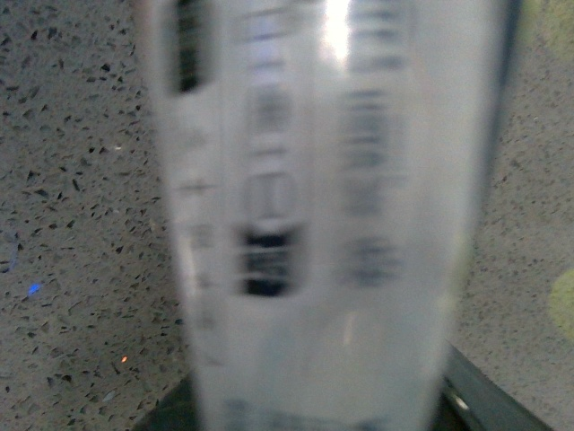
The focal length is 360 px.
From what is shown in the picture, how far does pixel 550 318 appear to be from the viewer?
7.50 inches

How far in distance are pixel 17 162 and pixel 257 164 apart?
0.08 m

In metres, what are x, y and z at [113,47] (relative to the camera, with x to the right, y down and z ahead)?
(-0.049, -0.049, 0.100)

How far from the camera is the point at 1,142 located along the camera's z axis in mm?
92

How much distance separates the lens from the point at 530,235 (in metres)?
0.18

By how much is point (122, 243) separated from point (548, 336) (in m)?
0.21

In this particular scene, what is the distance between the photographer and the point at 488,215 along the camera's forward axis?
0.545 feet

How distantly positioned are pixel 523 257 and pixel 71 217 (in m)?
0.20

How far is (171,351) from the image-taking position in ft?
0.37

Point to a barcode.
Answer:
(267,262)

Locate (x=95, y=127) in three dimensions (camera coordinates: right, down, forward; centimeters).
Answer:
(-5.4, -2.6, 10.0)

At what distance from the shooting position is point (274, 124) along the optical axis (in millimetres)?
55

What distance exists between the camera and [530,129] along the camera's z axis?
0.17 metres

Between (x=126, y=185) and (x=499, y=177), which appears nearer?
(x=126, y=185)

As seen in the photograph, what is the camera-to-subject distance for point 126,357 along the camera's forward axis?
0.357 ft

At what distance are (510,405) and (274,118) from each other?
6.2 cm

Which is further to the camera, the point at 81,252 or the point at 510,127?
the point at 510,127

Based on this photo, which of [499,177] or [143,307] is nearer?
[143,307]
